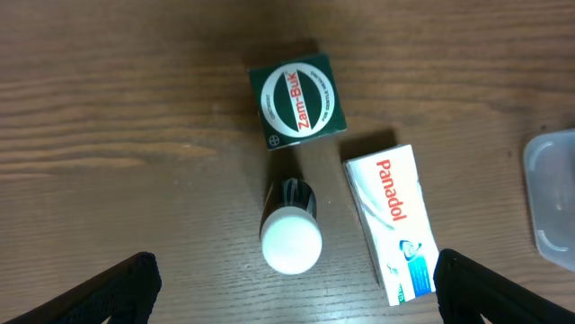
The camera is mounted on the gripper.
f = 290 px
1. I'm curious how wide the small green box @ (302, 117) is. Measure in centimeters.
6.0
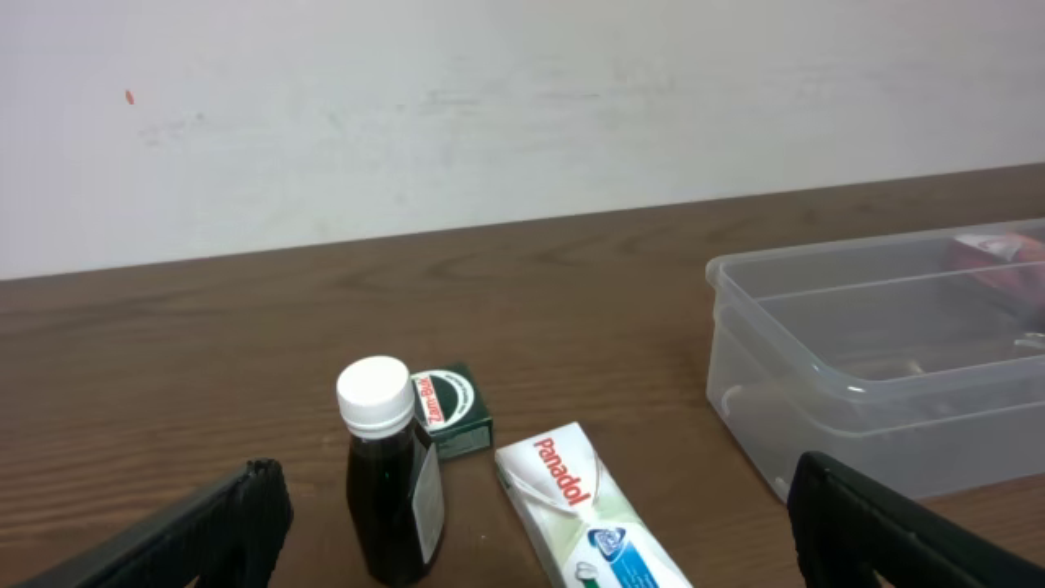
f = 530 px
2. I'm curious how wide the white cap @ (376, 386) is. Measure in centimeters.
2.7
